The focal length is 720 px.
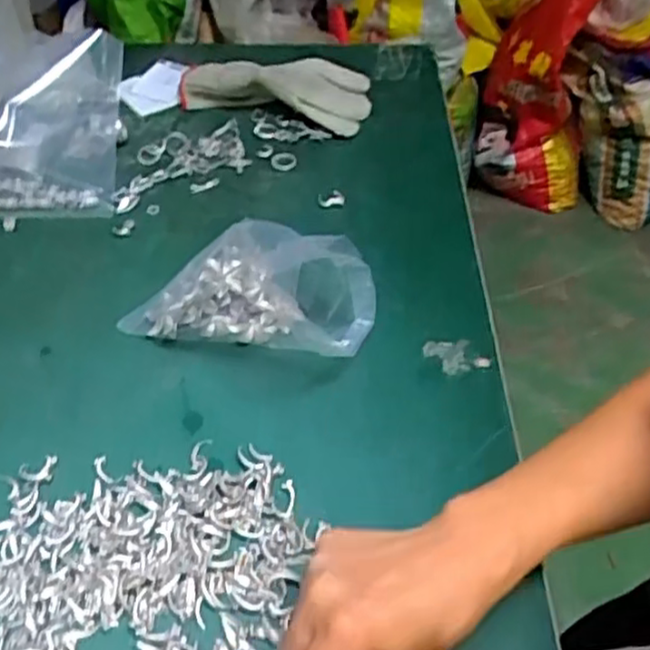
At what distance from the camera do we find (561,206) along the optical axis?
1.913 metres

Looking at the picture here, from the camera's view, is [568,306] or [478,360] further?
[568,306]

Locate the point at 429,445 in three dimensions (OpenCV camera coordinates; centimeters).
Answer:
(6.8, 7.8, 47.4)

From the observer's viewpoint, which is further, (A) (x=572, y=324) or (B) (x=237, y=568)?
(A) (x=572, y=324)

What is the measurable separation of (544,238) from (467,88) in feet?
1.369

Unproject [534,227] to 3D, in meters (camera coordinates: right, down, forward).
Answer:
(0.516, -0.241, 1.845)

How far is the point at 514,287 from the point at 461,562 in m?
1.427

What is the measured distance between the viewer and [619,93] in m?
1.694

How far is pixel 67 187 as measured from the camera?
637 mm

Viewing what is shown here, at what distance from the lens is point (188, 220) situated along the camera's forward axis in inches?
24.64

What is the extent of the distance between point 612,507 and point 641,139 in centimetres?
156.9

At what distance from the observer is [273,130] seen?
0.724m

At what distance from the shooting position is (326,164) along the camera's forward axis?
0.685 meters

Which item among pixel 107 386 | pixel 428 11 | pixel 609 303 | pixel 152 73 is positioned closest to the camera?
pixel 107 386

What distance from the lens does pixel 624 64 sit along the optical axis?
5.487ft

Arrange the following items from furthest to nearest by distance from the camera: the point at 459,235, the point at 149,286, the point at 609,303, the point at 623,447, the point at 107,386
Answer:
the point at 609,303, the point at 459,235, the point at 149,286, the point at 107,386, the point at 623,447

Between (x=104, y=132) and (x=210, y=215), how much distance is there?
148 millimetres

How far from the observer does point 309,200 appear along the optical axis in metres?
0.649

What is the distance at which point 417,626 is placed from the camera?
0.320 meters

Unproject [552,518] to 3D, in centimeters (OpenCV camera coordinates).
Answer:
(11.1, 9.5, 36.0)

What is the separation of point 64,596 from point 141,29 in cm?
152.7

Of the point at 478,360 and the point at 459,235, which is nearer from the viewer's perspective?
the point at 478,360

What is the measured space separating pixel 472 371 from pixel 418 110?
333 millimetres
